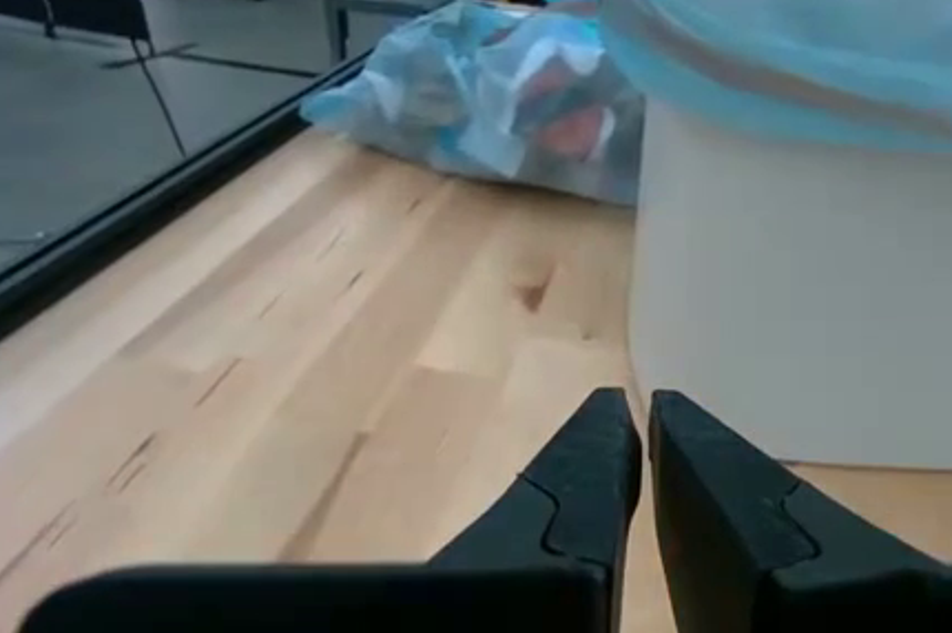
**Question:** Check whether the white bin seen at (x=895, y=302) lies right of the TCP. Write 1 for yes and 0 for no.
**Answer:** 1

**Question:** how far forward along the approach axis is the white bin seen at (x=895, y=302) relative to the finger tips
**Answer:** I'd say 13.3 cm.

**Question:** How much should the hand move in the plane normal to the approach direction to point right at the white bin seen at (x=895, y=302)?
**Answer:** The gripper should go 9.6 cm right and 2.8 cm down.

